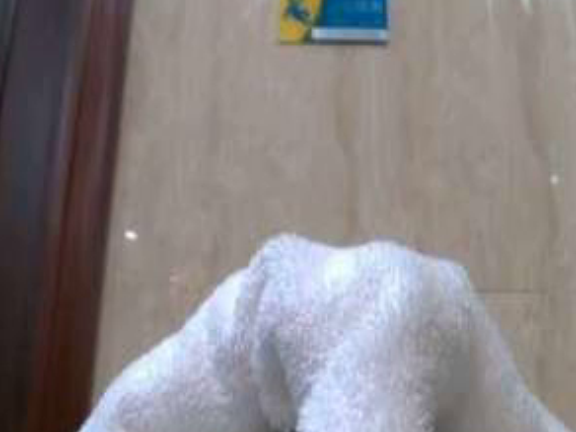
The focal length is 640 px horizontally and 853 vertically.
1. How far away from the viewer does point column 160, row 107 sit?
665 millimetres, roughly.
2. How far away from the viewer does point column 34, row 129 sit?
780 millimetres, roughly.
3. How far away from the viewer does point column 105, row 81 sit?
662 millimetres, roughly.
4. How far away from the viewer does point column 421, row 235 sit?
603 millimetres, roughly.
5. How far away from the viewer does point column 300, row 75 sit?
666 millimetres, roughly.
